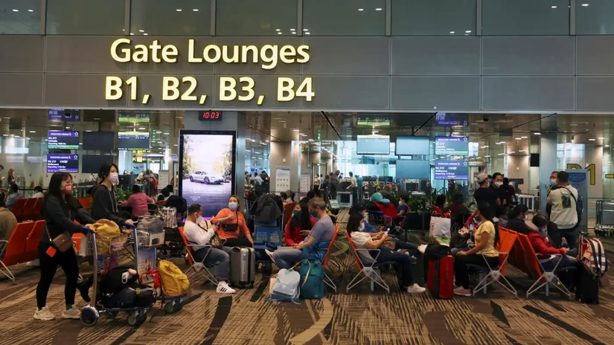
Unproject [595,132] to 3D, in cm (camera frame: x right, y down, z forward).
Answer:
(883, -122, 1553)

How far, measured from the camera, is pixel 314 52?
38.3 feet

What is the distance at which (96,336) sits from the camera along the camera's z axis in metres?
5.19

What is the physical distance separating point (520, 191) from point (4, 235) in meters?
15.0

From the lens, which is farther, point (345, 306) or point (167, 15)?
point (167, 15)

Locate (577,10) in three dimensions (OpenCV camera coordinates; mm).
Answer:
(6108, -3650, 11422)

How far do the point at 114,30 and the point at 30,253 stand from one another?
6116 millimetres

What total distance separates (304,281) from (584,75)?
8.45 m

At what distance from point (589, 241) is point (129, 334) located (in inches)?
238

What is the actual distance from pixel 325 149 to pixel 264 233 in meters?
10.1

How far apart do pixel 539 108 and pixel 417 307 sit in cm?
690

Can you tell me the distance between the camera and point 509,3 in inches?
456

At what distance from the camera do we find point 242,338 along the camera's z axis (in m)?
5.20

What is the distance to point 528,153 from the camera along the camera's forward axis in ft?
58.1

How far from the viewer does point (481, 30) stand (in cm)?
1148

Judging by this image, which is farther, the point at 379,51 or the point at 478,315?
the point at 379,51

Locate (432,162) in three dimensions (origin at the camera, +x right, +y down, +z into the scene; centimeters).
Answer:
(373, -30, 1504)

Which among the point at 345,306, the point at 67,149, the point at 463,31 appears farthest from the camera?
the point at 67,149

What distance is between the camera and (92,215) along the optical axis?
645cm

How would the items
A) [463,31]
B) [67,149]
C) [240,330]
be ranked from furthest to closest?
[67,149] > [463,31] > [240,330]

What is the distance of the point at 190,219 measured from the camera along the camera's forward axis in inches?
298

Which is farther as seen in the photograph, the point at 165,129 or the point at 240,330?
the point at 165,129

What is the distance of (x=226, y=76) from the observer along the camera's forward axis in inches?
465
